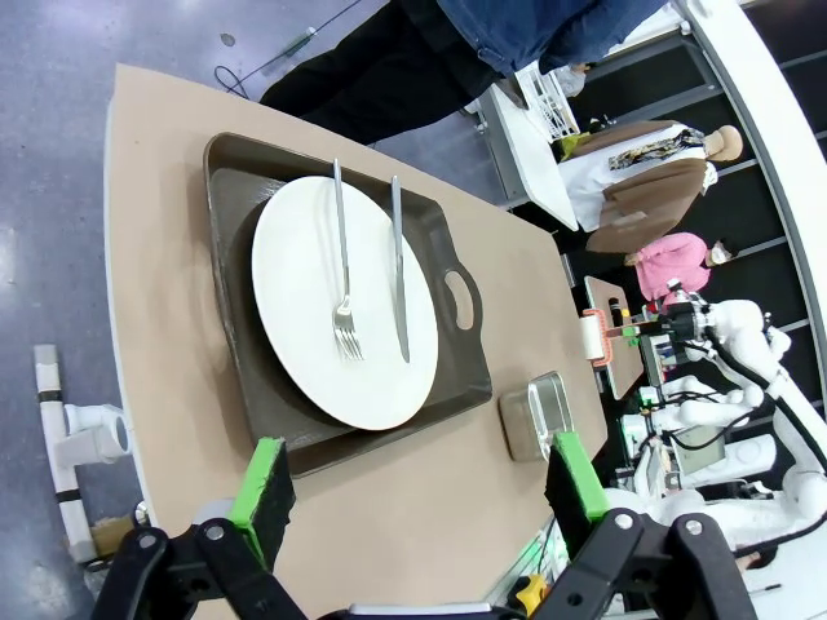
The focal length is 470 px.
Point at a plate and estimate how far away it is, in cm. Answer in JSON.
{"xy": [312, 324], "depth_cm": 40.2}
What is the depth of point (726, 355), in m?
0.89
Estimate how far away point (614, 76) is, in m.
3.87
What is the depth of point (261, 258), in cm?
36.4
